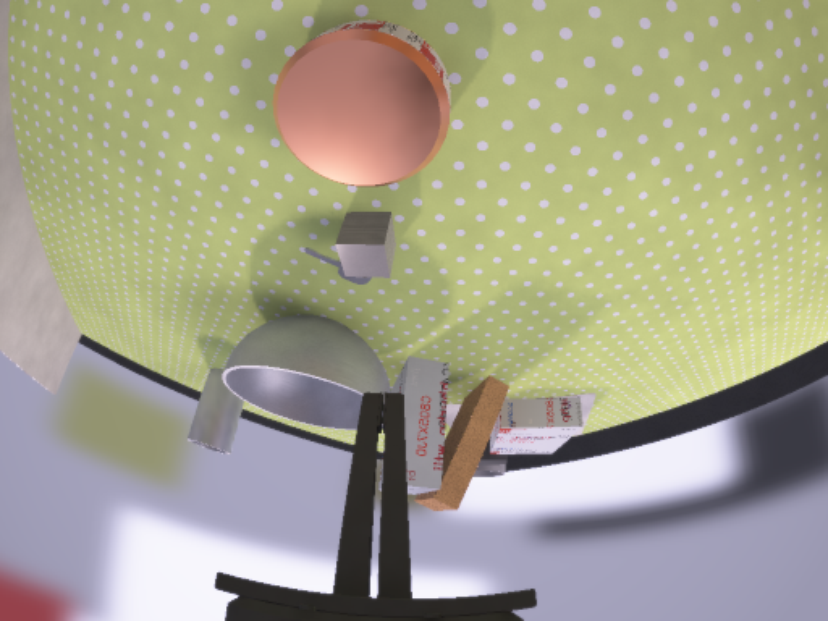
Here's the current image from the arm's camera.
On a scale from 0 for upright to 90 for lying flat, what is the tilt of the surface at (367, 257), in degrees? 90°
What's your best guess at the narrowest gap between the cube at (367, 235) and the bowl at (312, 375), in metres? 0.077 meters
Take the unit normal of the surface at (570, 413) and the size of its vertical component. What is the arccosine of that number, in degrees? 90°
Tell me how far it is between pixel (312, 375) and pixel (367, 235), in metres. 0.124 meters
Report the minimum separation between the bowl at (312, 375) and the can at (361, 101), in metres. 0.152 meters
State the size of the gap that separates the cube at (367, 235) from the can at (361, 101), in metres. 0.043 meters
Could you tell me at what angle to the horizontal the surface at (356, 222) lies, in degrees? 90°
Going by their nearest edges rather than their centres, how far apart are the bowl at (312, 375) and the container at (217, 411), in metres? 0.168 meters
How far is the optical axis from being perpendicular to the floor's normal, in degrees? 34°
